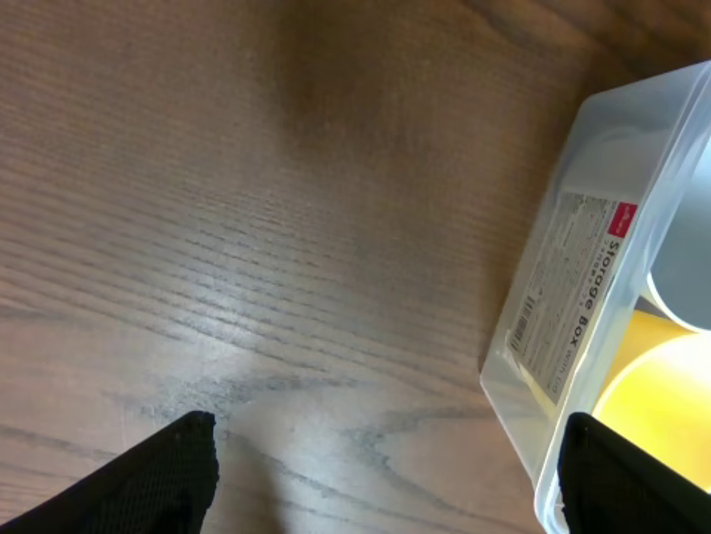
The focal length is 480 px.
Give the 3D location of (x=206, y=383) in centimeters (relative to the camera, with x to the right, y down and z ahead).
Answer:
(-7.5, 5.9, 24.7)

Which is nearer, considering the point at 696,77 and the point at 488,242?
the point at 696,77

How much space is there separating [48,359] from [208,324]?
0.250 ft

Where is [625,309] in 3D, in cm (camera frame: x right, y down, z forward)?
(9.0, 1.4, 15.4)

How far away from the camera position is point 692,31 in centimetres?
22.7

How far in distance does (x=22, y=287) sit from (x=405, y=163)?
0.605 ft

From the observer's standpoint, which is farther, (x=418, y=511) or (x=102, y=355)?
(x=418, y=511)

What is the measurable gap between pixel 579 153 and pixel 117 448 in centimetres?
27.2

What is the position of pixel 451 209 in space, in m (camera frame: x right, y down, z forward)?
(0.048, -0.028, 0.237)

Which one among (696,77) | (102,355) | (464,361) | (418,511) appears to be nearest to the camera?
(696,77)

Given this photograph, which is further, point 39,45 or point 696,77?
point 39,45

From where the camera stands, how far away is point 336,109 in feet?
0.721

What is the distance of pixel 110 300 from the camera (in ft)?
0.759

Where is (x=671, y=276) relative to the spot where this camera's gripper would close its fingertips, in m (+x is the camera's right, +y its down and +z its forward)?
(0.117, -0.030, 0.082)

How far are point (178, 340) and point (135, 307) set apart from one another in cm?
2.5

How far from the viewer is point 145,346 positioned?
0.239 metres

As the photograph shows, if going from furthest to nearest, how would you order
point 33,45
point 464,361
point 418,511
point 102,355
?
point 418,511 > point 464,361 > point 102,355 > point 33,45

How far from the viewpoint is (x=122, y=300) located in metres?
0.232

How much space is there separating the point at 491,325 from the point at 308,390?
0.103 m

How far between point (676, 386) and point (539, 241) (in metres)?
0.086

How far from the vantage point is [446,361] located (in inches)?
10.18

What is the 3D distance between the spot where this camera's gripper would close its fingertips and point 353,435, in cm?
17.9

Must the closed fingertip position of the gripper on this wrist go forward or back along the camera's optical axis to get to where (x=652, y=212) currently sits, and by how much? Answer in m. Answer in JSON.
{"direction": "forward", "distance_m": 0.053}

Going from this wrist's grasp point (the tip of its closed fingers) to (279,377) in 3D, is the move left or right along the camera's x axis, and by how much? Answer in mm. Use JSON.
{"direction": "left", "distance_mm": 43}

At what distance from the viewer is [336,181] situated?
0.228m

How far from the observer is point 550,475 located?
0.167 metres

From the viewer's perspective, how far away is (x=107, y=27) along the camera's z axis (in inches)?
7.97
